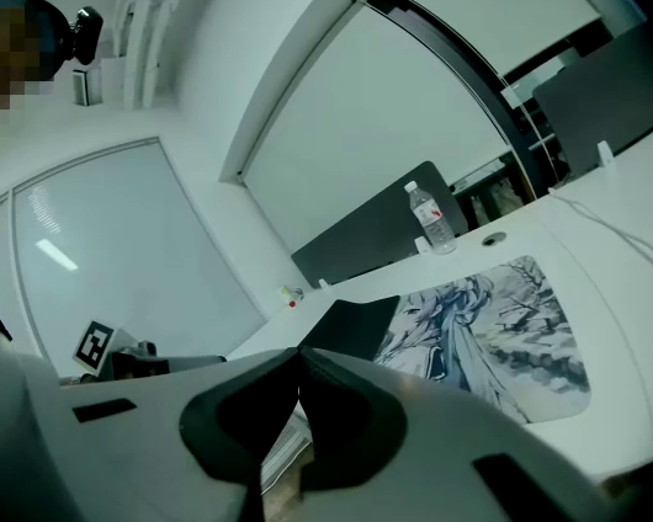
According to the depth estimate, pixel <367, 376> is eight centimetres from the camera.
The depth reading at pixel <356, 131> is seventy centimetres.
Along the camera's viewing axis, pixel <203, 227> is one hundred one centimetres out.
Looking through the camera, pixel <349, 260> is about eighty-one centimetres away.
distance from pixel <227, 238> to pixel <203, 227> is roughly seventeen centimetres
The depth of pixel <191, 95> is eighty-nine centimetres.
